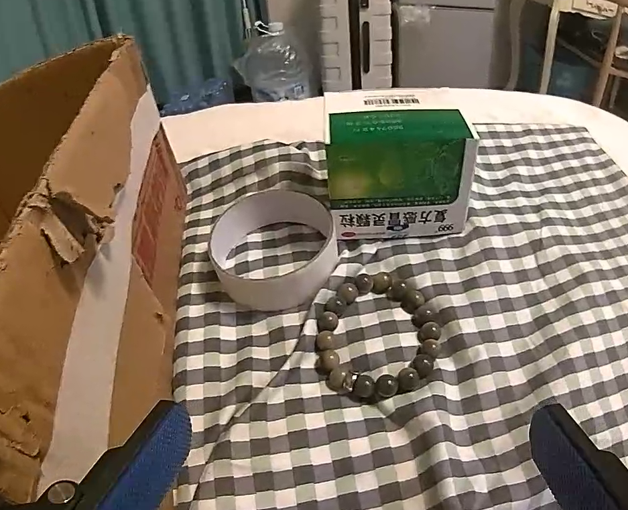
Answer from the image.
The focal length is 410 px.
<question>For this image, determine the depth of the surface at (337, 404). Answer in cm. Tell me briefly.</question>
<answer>About 20.0 centimetres from the camera.</answer>
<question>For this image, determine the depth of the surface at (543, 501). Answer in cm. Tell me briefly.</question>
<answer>About 14.3 centimetres from the camera.</answer>
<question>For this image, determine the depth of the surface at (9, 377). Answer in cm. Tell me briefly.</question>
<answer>About 7.7 centimetres from the camera.</answer>
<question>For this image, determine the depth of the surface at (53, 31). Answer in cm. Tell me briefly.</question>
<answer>About 136.5 centimetres from the camera.</answer>
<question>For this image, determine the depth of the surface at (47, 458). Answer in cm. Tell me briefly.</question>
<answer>About 8.2 centimetres from the camera.</answer>
